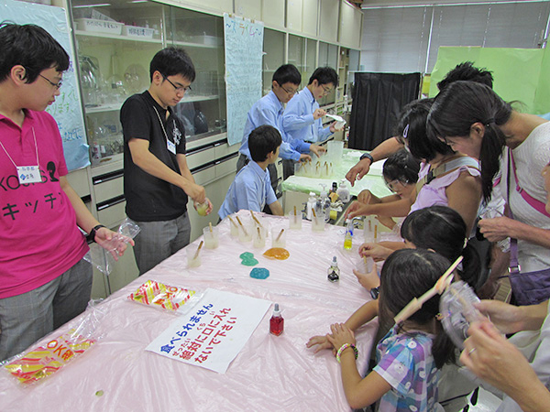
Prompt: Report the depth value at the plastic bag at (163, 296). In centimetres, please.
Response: 123.1 cm

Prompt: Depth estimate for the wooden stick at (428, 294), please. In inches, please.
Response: 34.5 in

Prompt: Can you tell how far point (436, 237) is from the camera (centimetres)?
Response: 118.8 cm

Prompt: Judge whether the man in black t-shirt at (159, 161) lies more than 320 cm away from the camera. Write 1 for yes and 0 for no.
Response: 0

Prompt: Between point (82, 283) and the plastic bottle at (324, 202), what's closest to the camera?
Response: point (82, 283)

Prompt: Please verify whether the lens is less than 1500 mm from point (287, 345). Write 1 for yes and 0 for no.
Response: 1

